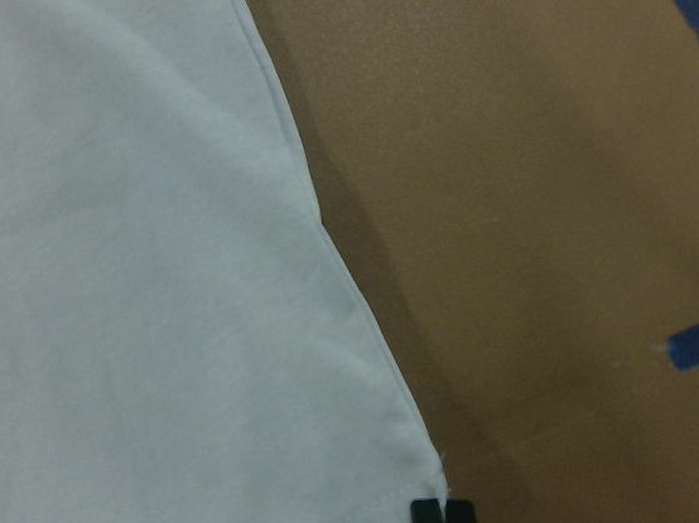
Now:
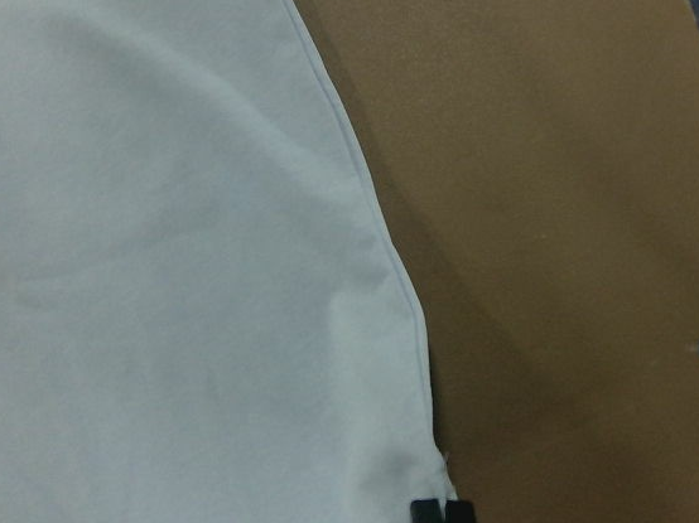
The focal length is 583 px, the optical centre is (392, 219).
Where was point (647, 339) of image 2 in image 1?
[609, 336]
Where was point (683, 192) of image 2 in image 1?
[650, 172]
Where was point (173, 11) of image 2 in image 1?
out of view
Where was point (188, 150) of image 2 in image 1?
[95, 114]
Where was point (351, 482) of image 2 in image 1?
[267, 499]
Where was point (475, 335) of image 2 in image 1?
[416, 330]
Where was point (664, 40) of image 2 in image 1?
[632, 7]
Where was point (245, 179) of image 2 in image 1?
[158, 148]
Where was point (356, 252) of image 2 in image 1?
[283, 233]
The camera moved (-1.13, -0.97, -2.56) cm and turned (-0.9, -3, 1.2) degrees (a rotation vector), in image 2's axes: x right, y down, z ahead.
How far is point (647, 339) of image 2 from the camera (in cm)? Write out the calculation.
In image 1: (609, 336)
Lens distortion: small
Without the rotation = (609, 336) rotated by (0.9, 3, -1.2) degrees = (646, 324)
Disparity in y = 324 - 339 = -15 px
Pixels from centre = 324 - 219 = 105 px
Depth = (focal length * move down - pixels from centre * move ahead) / disparity = (583 * (-0.97) - 105 * (-2.56)) / (-15) = (-565.51 - (-268.8)) / (-15) = -296.71 / (-15) = 19.8 cm
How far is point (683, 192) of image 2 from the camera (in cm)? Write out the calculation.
In image 1: (650, 172)
Lens distortion: small
Without the rotation = (650, 172) rotated by (0.9, 3, -1.2) degrees = (687, 156)
Disparity in y = 156 - 192 = -36 px
Pixels from centre = 156 - 219 = -63 px
Depth = (focal length * move down - pixels from centre * move ahead) / disparity = (583 * (-0.97) - (-63) * (-2.56)) / (-36) = (-565.51 - 161.28) / (-36) = -726.79 / (-36) = 20.2 cm
